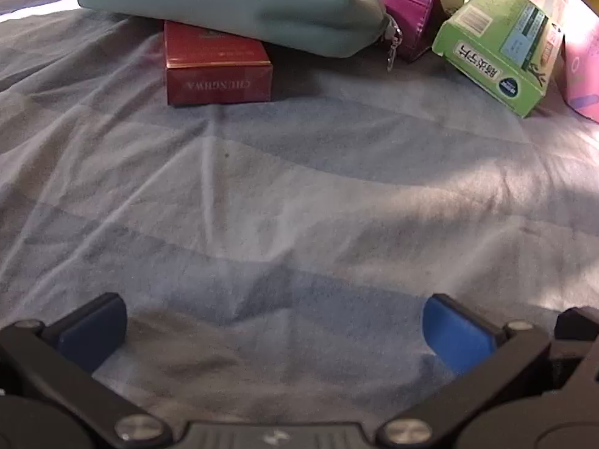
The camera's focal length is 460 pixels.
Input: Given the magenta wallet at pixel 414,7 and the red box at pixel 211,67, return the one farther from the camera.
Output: magenta wallet
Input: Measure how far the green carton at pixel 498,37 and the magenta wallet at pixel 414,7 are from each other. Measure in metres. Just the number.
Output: 0.062
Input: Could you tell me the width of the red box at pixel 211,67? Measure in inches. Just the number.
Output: 2.1
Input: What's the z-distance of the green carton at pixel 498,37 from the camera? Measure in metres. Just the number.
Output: 0.265
